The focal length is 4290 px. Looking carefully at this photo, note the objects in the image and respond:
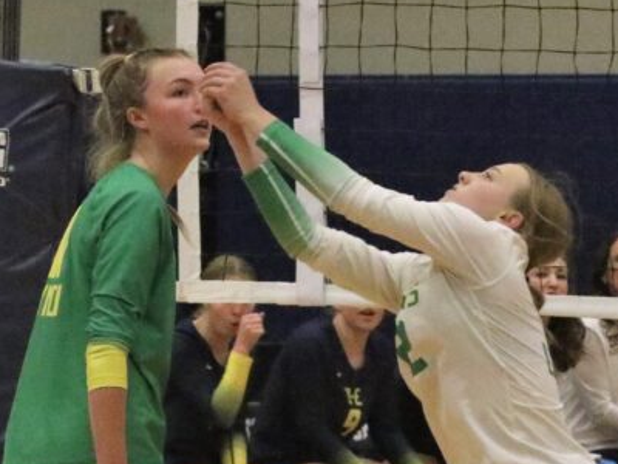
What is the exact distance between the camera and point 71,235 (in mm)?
7982

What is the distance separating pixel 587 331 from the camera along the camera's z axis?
15204 mm

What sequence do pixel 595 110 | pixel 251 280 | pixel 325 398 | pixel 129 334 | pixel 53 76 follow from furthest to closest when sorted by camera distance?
pixel 595 110
pixel 325 398
pixel 251 280
pixel 53 76
pixel 129 334

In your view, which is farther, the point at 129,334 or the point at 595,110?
the point at 595,110

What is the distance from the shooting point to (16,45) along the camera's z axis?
1010 centimetres

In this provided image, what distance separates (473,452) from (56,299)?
91 centimetres

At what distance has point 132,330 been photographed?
7726 mm

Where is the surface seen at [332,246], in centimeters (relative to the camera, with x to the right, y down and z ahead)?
(4, 3, 773)

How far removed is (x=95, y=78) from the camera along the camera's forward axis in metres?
9.57

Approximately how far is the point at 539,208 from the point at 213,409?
20.0 feet

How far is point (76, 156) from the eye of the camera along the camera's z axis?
386 inches

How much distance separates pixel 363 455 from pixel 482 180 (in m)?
7.10

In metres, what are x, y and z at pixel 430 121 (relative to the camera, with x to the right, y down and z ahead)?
(0.63, -0.57, 22.25)

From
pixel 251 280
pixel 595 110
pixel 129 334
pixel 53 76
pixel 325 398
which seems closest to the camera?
pixel 129 334

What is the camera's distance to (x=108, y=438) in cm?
754

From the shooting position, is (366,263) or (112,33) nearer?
(366,263)

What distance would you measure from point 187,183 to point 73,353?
10.7 ft

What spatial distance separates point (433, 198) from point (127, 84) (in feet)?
45.7

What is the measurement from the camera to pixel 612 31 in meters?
21.8

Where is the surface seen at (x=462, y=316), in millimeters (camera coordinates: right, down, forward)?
(270, 148, 7535)

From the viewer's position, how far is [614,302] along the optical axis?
11.0m

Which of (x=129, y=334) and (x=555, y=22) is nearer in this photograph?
(x=129, y=334)

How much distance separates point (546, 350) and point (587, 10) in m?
13.8
